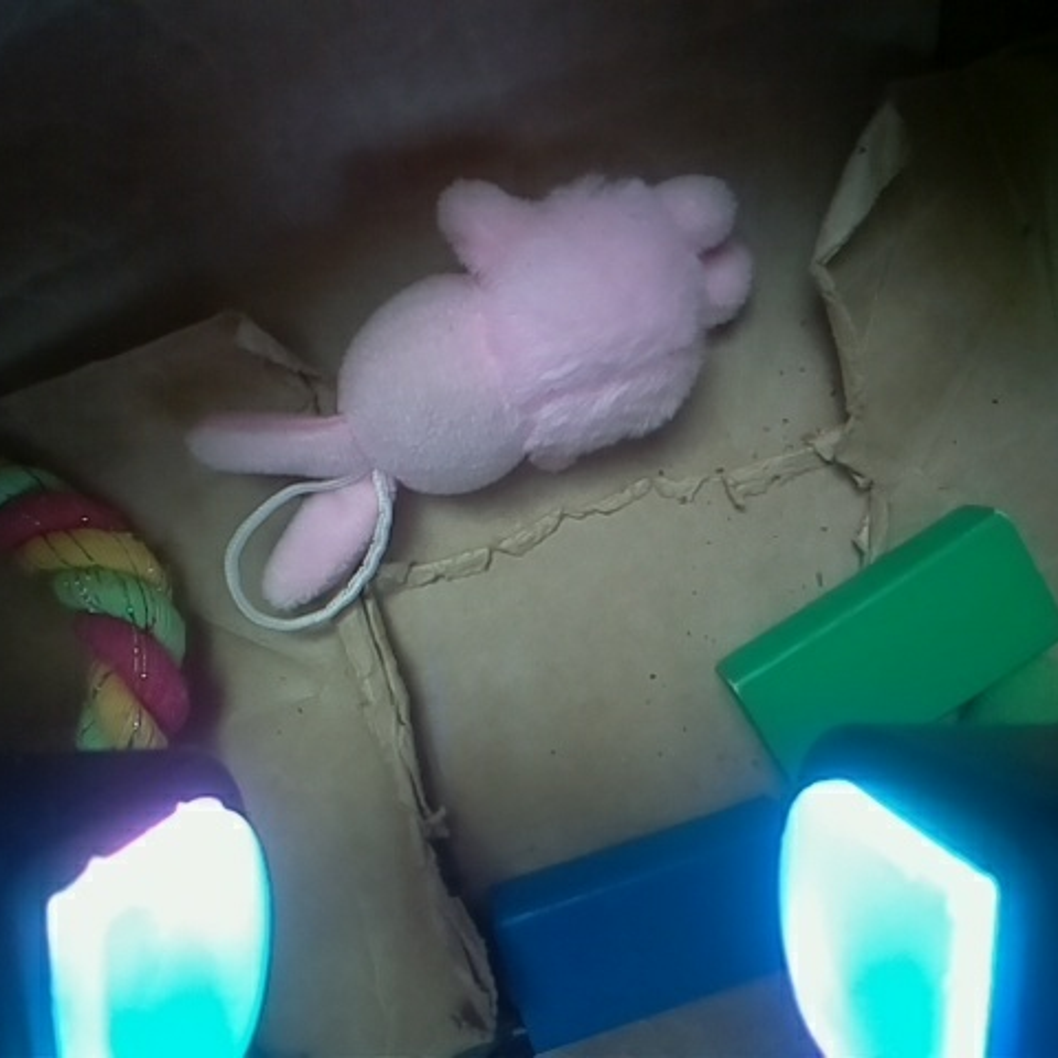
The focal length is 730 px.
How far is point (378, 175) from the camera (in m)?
0.140
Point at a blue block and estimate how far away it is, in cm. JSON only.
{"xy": [644, 926], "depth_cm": 13.8}
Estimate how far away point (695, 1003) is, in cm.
14.2
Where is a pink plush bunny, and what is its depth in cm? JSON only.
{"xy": [534, 351], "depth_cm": 11.6}
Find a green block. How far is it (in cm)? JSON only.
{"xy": [887, 640], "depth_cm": 13.6}
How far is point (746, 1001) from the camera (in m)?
0.141
